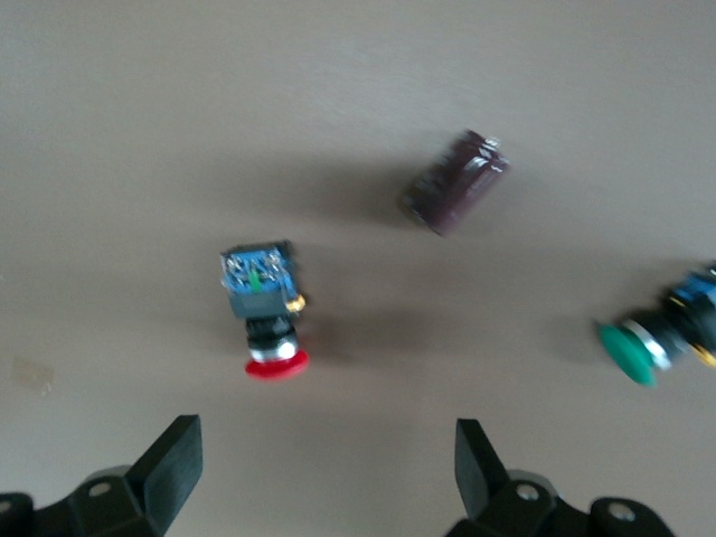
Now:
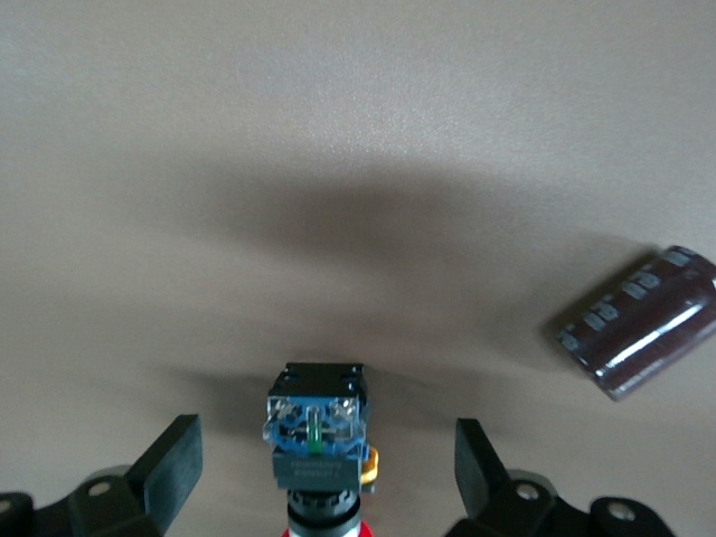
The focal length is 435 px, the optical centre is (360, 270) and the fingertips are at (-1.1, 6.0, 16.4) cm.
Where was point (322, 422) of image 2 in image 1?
[257, 270]
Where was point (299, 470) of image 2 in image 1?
[247, 303]
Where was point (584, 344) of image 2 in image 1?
[415, 200]
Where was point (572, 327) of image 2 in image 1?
[410, 191]
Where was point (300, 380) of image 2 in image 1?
[242, 247]
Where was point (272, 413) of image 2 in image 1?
[225, 267]
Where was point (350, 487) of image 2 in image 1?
[281, 313]
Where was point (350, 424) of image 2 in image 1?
[276, 269]
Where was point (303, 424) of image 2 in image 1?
[246, 272]
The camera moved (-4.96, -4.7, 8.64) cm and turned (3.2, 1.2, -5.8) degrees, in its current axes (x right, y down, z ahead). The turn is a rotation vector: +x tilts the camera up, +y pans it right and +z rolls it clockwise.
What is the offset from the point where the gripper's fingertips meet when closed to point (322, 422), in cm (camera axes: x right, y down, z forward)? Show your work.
Match in image 1: (257, 270)
Lens distortion: small
Without the rotation = (257, 270) rotated by (-3.2, -1.2, 5.8) degrees = (247, 283)
Shift in y = 283 − 422 = -139 px
Pixels from centre = 283 − 270 = 13 px
Depth = (focal length × move down − pixels from centre × move ahead) ÷ shift = (435 × (-4.7) − 13 × 8.64) ÷ (-139) = (-2044.5 − 112.32) ÷ (-139) = -2156.82 ÷ (-139) = 15.5 cm
Right of the camera = (x − centre x) × depth ÷ focal length = (322 − 360) × 15.5 ÷ 435 = -1.4 cm
Down from the camera = (y − centre y) × depth ÷ focal length = (422 − 270) × 15.5 ÷ 435 = 5.4 cm
Offset = (right, down, depth) − fingertips = (-1.4, 5.4, 15.5) − (-1.1, 6.0, 16.4) = (-0.3, -0.6, -0.9) cm
Would closing now pinch that exact spot? yes
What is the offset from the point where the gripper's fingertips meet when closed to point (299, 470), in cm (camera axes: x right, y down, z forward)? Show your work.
Match in image 1: (247, 303)
Lens distortion: small
Without the rotation = (247, 303) rotated by (-3.2, -1.2, 5.8) degrees = (233, 316)
Shift in y = 316 − 470 = -154 px
Pixels from centre = 316 − 270 = 46 px
Depth = (focal length × move down − pixels from centre × move ahead) ÷ shift = (435 × (-4.7) − 46 × 8.64) ÷ (-154) = (-2044.5 − 397.44) ÷ (-154) = -2441.94 ÷ (-154) = 15.9 cm
Right of the camera = (x − centre x) × depth ÷ focal length = (299 − 360) × 15.9 ÷ 435 = -2.2 cm
Down from the camera = (y − centre y) × depth ÷ focal length = (470 − 270) × 15.9 ÷ 435 = 7.3 cm
Offset = (right, down, depth) − fingertips = (-2.2, 7.3, 15.9) − (-1.1, 6.0, 16.4) = (-1.1, 1.3, -0.5) cm
Would closing now pinch that exact spot? maybe
